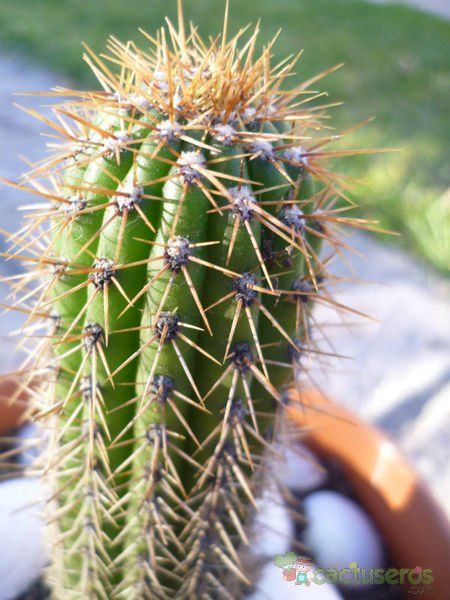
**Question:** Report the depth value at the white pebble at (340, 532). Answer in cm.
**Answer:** 37.1 cm

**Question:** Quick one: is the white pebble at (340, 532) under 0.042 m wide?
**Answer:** yes

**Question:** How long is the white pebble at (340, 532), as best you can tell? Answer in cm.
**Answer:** 3.6 cm

